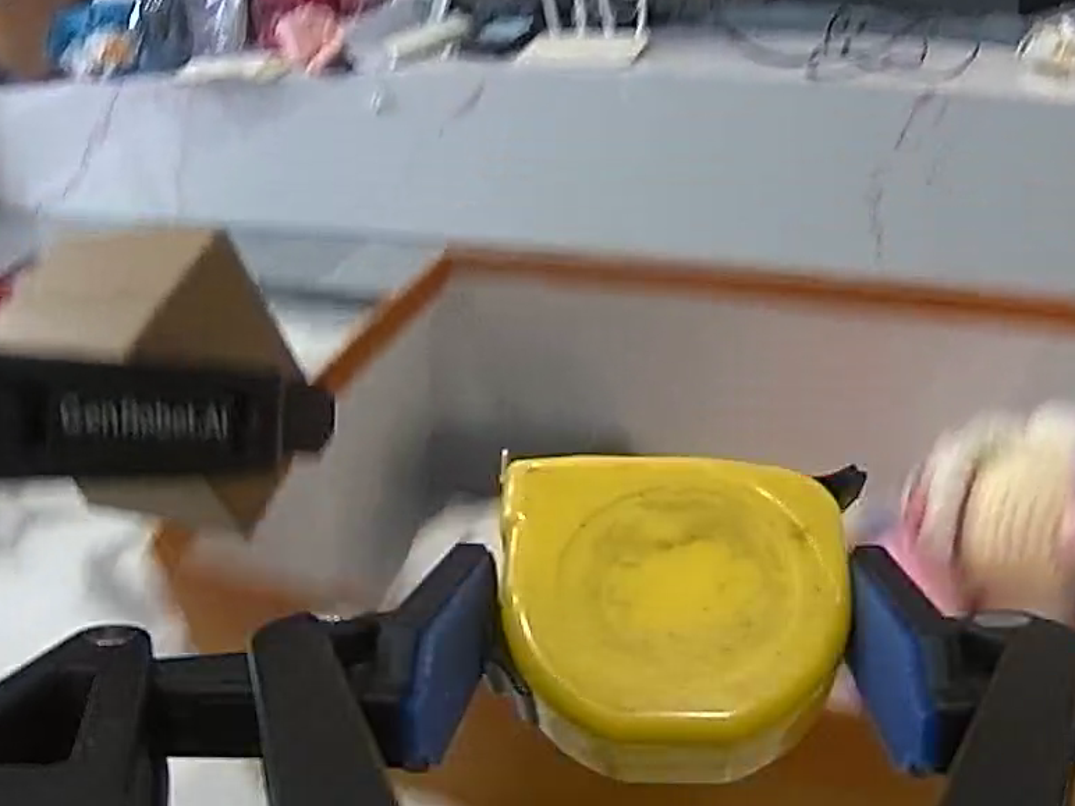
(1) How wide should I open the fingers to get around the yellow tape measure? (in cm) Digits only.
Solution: 4.2
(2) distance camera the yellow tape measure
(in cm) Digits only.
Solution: 12.4
